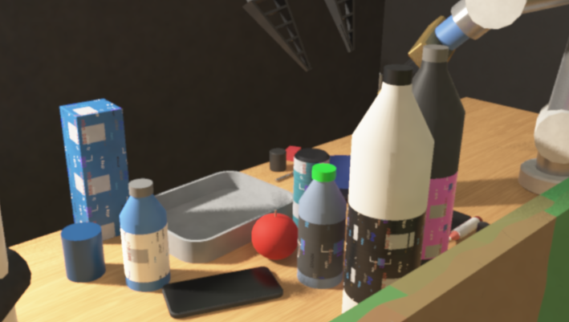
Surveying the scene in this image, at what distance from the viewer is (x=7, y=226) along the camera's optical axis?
120.5 cm

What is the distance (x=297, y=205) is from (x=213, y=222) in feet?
0.489

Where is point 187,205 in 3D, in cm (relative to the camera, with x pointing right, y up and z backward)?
(-16.5, -7.5, -102.4)

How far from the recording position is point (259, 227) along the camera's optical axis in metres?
0.848

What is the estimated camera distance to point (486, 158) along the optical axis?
49.43 inches

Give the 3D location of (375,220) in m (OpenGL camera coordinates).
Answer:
(0.099, -0.064, -0.655)

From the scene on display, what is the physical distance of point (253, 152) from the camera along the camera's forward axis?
1624mm

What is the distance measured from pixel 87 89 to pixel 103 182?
426 millimetres

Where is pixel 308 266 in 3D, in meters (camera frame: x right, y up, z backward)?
(0.032, -0.138, -0.795)

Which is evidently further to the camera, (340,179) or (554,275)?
(340,179)

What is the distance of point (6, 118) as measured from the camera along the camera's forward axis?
3.751 feet

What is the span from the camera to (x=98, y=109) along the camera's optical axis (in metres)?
0.860

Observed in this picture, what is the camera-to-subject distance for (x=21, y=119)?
1164mm

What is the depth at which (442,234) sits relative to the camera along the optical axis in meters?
0.795

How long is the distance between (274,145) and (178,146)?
31.9cm

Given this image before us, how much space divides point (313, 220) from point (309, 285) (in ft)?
0.319

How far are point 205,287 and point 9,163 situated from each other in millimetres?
603

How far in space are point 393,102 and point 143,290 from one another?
1.337ft

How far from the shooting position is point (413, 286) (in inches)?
10.78
